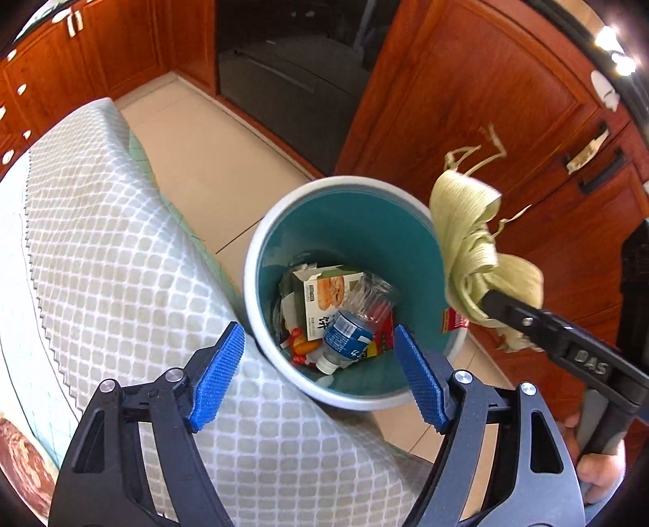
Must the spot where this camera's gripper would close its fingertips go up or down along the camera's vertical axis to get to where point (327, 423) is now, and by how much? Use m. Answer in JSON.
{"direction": "down", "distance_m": 0.063}

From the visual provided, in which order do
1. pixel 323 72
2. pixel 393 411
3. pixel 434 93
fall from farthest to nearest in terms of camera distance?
pixel 393 411 → pixel 323 72 → pixel 434 93

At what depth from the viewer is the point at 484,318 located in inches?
5.66

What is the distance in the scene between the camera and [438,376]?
72 mm

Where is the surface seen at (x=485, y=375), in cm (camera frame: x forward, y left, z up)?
(65.8, -58.2, -39.0)

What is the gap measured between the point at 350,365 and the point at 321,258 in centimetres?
17.8

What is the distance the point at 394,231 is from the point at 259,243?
17.7 centimetres

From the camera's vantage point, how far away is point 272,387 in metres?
0.125

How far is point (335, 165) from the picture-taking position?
61.5cm

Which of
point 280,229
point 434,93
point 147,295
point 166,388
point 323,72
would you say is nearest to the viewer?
point 166,388

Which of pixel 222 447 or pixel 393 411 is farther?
pixel 393 411

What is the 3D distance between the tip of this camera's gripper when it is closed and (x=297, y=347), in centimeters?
26.4

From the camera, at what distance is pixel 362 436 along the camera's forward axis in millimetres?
172

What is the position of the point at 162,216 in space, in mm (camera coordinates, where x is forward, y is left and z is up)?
(166, 121, 37)

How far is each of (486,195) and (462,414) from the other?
0.420ft

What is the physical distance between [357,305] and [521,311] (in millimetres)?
267

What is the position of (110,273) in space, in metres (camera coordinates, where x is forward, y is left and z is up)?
(0.124, 0.138, -0.006)

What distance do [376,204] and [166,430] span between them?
0.284 meters

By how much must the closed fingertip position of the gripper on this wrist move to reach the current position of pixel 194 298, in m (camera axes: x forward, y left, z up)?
(0.005, 0.073, 0.014)

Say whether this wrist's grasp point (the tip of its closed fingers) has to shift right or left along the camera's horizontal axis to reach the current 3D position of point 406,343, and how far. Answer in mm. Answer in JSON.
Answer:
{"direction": "right", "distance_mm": 38}

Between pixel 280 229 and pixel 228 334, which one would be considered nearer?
pixel 228 334

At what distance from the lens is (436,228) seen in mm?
144

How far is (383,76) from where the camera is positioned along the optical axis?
33.7 centimetres

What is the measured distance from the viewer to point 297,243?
0.335m

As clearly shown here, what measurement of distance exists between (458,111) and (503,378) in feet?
2.923

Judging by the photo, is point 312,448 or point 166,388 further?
point 312,448

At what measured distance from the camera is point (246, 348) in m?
0.134
